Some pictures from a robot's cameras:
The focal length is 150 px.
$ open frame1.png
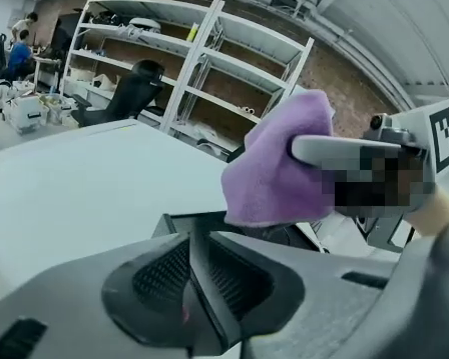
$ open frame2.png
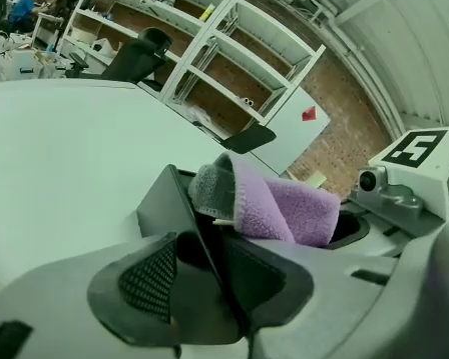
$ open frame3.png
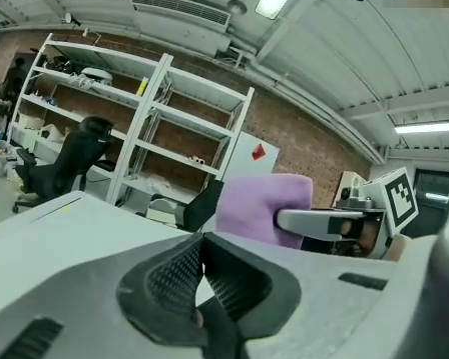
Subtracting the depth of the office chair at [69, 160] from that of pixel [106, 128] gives 0.16 m.
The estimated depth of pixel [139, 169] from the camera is 1.89 m.
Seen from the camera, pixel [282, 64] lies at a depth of 1.96 m.
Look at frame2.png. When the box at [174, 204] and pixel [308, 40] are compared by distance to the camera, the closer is the box at [174, 204].
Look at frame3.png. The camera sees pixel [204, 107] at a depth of 2.03 m.
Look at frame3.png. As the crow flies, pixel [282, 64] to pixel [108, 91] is 2.51 m.
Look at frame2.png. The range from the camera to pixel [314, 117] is 1.44 m.
